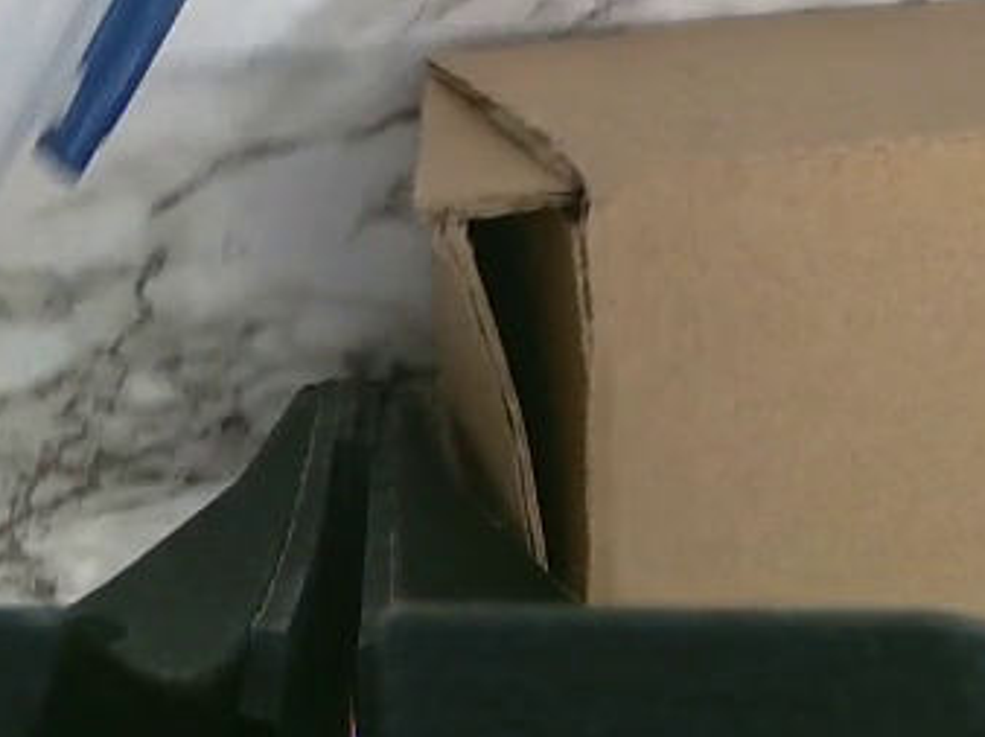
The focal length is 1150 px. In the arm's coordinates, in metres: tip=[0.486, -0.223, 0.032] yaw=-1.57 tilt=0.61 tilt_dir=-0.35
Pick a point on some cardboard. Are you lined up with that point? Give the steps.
Cardboard: at (916, 304)
Going straight down, the gripper lands at: (351, 382)
Error right in the image: about 0.038 m
Error up in the image: about 0.030 m
Image right, in the arm's axes = (cos(yaw), sin(yaw)) = (cos(-1.57), sin(-1.57)) = (0.001, -1.000)
Image up, in the arm's axes = (-sin(yaw), cos(yaw)) = (1.000, 0.001)
Move = error right * image right + error up * image up = 0.038 * (0.001, -1.000) + 0.030 * (1.000, 0.001) = (0.030, -0.038) m
Target = tip + move = (0.486, -0.223) + (0.030, -0.038) = (0.516, -0.261) m
Distance to move = sqrt(0.030^2 + (-0.038)^2) = 0.048 m
Lined up (within 0.02 m)? 0.048 >= 0.02, so no
